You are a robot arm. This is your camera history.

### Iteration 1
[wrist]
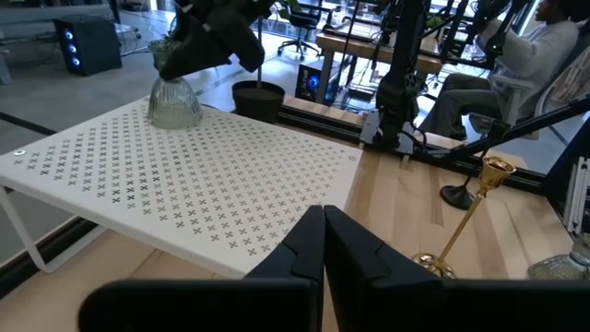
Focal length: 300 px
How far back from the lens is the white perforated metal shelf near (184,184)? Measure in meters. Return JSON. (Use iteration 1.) {"result_m": 0.29}

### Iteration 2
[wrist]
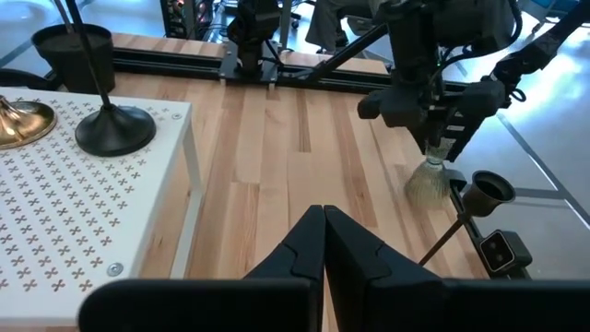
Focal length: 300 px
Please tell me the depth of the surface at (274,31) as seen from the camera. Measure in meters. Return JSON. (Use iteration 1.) {"result_m": 4.92}
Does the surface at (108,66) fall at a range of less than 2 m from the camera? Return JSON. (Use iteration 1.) {"result": false}

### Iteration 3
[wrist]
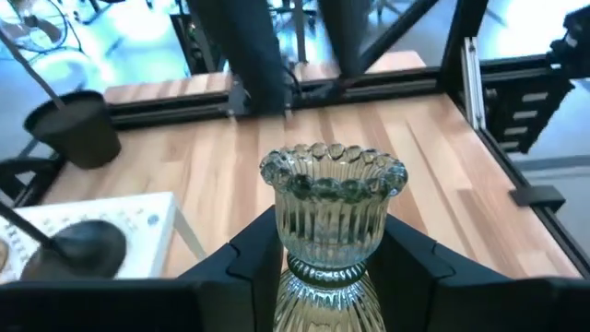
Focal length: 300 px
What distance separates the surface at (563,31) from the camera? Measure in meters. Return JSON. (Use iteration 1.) {"result_m": 1.79}
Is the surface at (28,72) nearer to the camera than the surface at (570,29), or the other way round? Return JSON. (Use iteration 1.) {"result": "surface at (570,29)"}

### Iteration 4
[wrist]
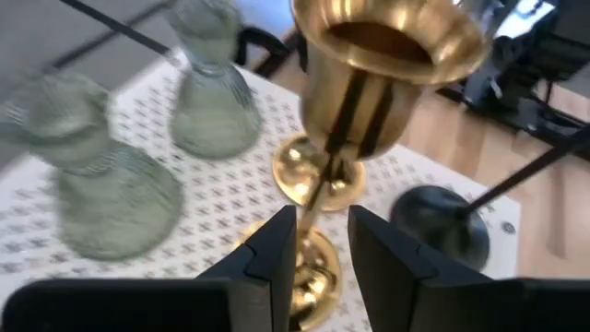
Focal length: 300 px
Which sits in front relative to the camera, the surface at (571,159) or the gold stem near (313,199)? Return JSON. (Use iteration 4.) {"result": "gold stem near (313,199)"}
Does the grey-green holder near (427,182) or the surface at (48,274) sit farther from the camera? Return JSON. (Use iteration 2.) {"result": "grey-green holder near (427,182)"}
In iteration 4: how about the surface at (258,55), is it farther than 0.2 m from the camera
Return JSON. {"result": true}
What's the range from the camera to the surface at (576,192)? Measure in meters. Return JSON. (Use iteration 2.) {"result_m": 1.92}
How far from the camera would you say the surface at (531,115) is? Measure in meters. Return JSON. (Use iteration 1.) {"result_m": 2.00}
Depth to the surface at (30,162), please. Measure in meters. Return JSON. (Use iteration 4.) {"result_m": 0.19}
